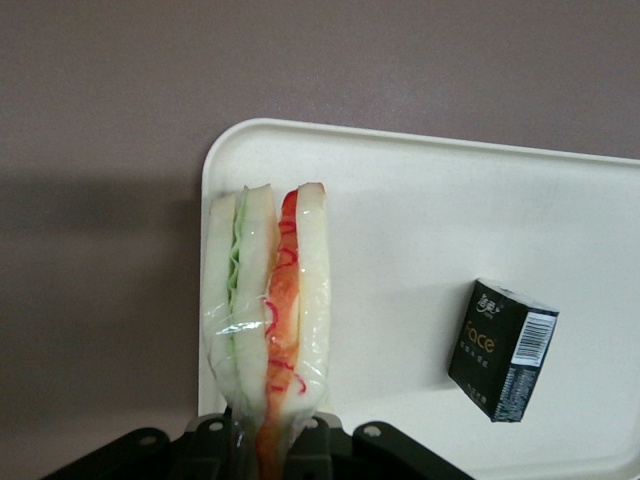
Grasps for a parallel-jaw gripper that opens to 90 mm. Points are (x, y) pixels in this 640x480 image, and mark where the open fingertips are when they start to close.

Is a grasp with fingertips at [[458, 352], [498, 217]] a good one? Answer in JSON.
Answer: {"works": false, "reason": "slips"}

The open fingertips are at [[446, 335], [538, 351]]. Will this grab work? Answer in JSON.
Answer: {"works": true}

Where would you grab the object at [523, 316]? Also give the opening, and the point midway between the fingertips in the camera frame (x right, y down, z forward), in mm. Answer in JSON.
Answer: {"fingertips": [[469, 405], [517, 280]], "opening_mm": 89, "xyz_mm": [111, 65, 253]}

